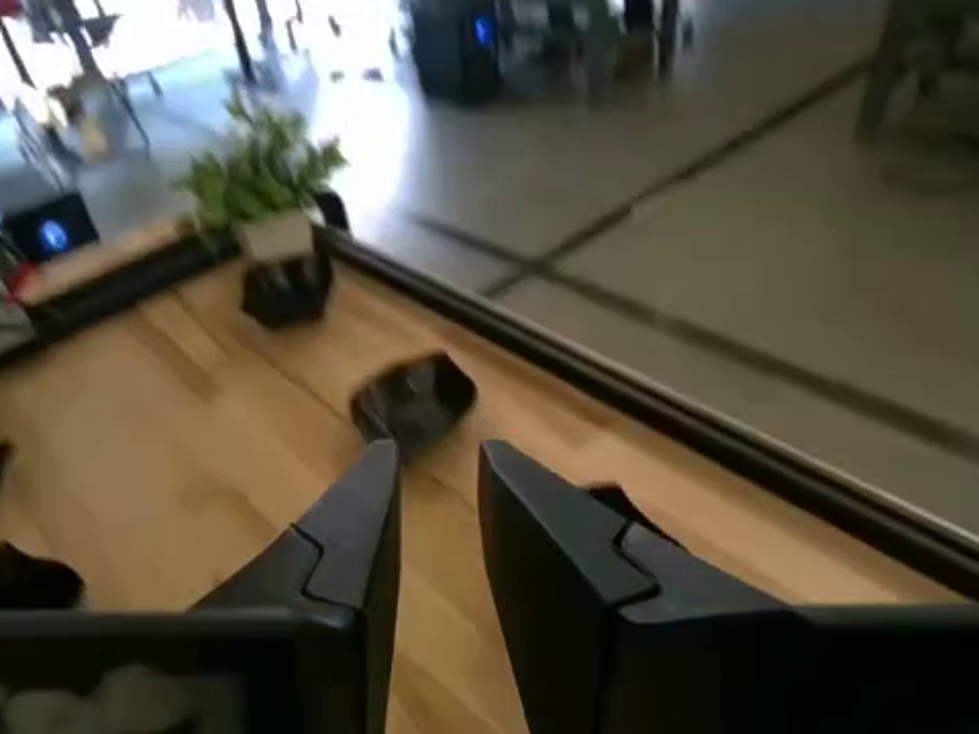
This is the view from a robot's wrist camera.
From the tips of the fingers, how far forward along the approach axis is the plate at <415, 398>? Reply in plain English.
Along the gripper's pointing direction, the plate at <415, 398> lies ahead of the fingertips by 33.7 centimeters.
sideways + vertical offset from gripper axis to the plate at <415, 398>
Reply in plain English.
The in-plane displacement from the gripper axis to the plate at <415, 398> amounts to 0.5 centimeters to the right and 13.4 centimeters down.
